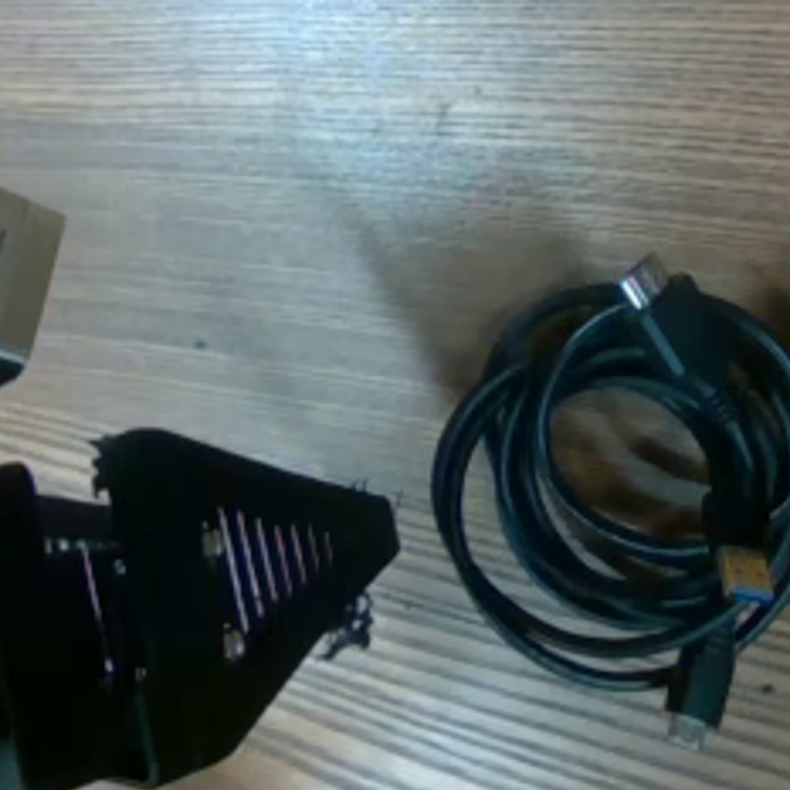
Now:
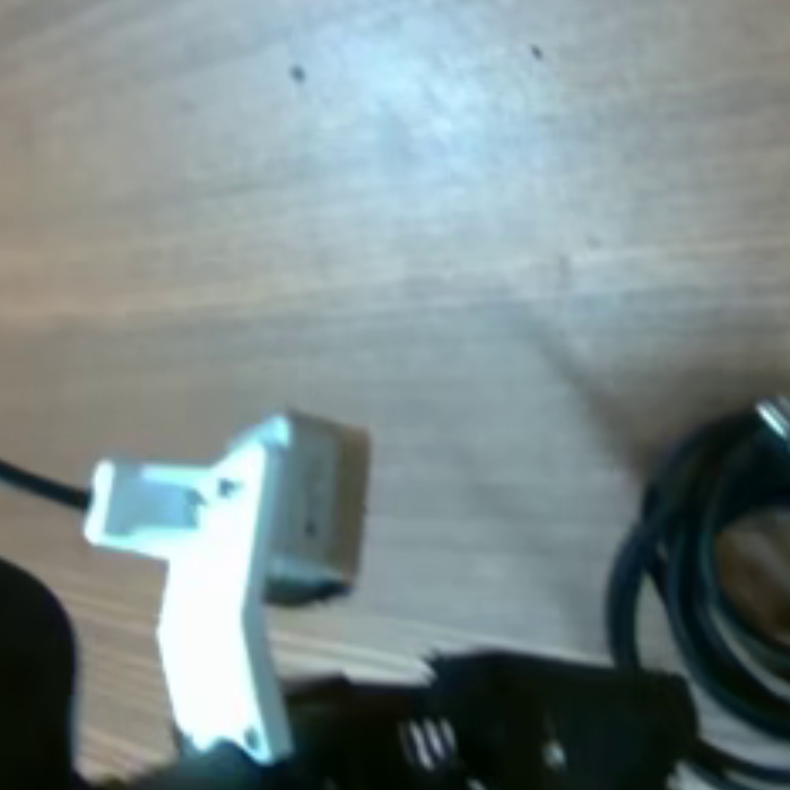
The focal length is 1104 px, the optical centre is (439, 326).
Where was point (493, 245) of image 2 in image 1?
[372, 80]
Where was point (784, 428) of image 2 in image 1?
[640, 300]
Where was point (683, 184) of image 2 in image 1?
[578, 44]
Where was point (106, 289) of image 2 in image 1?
out of view
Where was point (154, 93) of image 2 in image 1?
out of view
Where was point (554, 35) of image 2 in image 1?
out of view
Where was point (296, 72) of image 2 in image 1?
out of view
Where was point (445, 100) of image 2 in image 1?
out of view
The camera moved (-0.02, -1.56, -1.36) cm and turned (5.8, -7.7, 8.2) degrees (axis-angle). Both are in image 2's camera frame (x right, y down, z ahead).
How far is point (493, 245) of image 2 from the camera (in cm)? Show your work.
Match in image 1: (372, 80)
Lens distortion: small
Corrected for the turn = (372, 80) rotated by (-5.8, 7.7, -8.2) degrees = (494, 196)
Shift in y = 196 - 245 = -49 px
Pixels from centre = 196 - 326 = -130 px
Depth = (focal length × move down - pixels from centre × move ahead) / shift = (1104 × (-1.56) - (-130) × (-1.36)) / (-49) = (-1722.24 - 176.8) / (-49) = -1899.04 / (-49) = 38.8 cm
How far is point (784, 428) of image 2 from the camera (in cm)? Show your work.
Match in image 1: (640, 300)
Lens distortion: small
Corrected for the turn = (640, 300) rotated by (-5.8, 7.7, -8.2) degrees = (800, 372)
Shift in y = 372 - 428 = -56 px
Pixels from centre = 372 - 326 = 46 px
Depth = (focal length × move down - pixels from centre × move ahead) / shift = (1104 × (-1.56) - 46 × (-1.36)) / (-56) = (-1722.24 - (-62.56)) / (-56) = -1659.68 / (-56) = 29.6 cm
